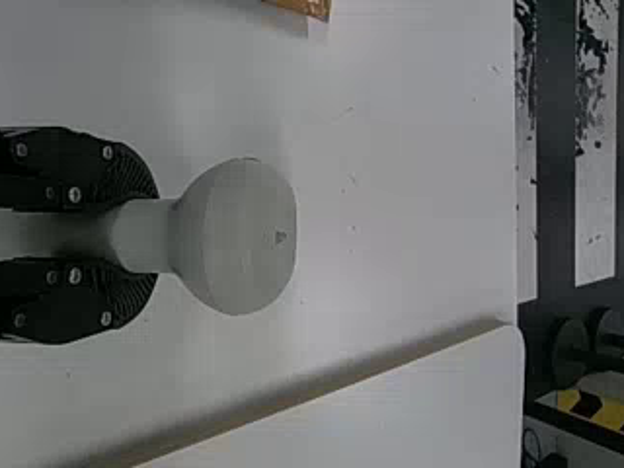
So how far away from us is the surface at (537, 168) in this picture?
72.1 inches.
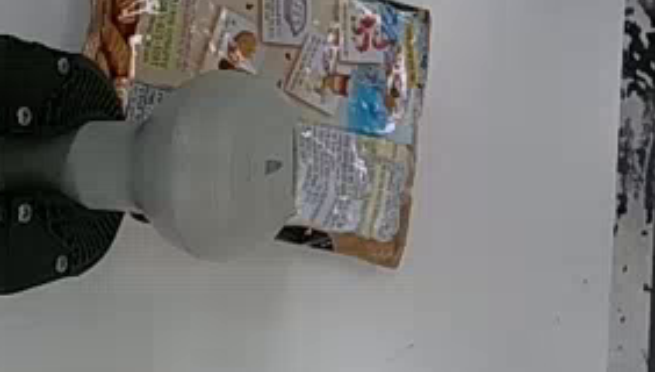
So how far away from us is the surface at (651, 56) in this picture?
71.3 inches.
